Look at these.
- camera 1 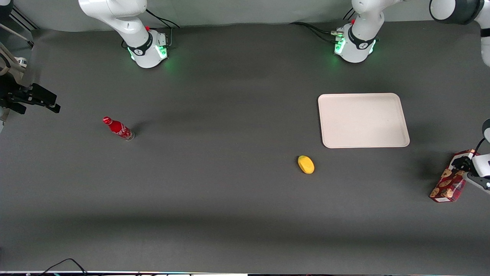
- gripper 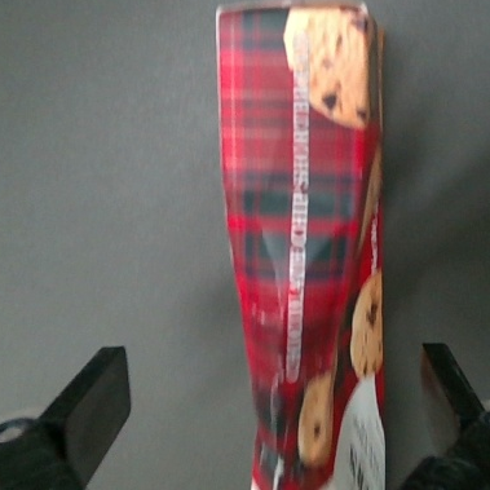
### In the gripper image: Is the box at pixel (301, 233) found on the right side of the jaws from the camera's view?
yes

